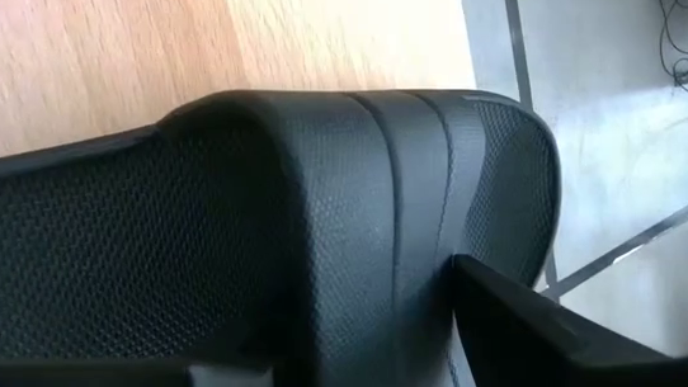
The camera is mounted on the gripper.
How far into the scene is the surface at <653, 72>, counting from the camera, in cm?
199.1 cm
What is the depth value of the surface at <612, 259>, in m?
1.893 m
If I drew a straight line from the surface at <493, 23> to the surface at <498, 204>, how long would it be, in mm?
1601 mm
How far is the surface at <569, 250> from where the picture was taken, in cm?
174.1 cm
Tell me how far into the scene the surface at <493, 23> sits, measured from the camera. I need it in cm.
150.3 cm
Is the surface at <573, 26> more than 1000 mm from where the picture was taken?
Yep
